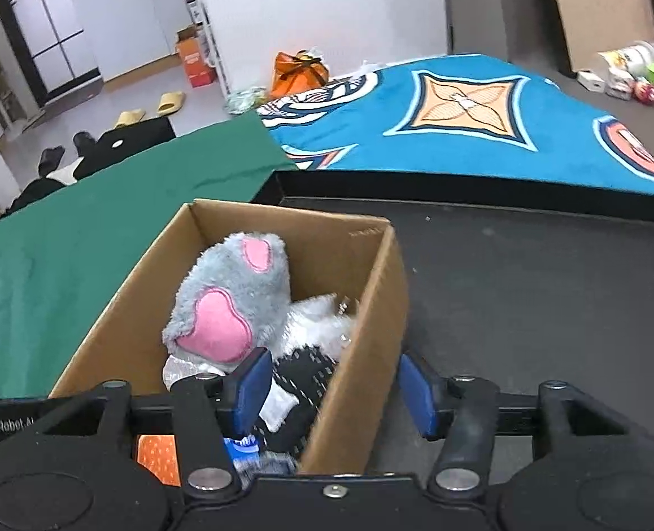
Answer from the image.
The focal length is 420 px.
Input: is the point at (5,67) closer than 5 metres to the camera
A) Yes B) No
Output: A
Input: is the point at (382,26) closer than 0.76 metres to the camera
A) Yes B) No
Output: B
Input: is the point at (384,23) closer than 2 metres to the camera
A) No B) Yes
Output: B
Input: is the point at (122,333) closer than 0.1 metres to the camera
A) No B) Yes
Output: A
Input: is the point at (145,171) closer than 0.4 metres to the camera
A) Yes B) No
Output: B
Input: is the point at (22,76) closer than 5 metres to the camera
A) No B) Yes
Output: B
